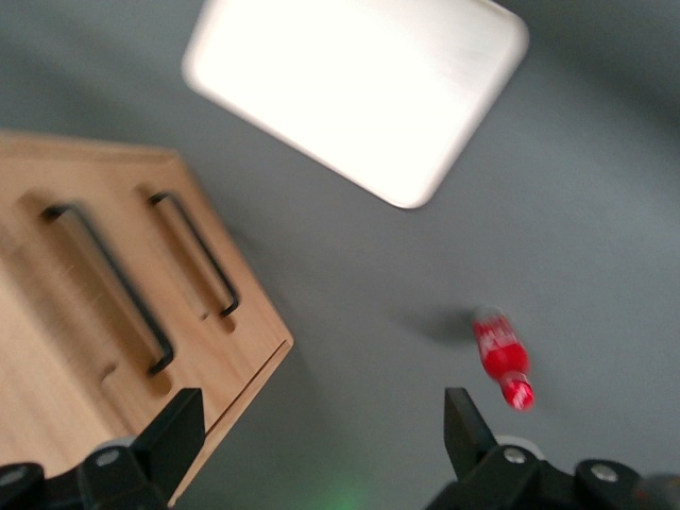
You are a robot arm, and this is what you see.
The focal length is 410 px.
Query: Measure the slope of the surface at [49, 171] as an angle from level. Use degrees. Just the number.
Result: 87
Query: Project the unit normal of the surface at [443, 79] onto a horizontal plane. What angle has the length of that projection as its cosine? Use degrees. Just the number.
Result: 90
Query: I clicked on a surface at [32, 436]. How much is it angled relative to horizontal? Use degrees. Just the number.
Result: 3
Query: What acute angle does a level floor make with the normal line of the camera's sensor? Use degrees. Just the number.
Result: 73
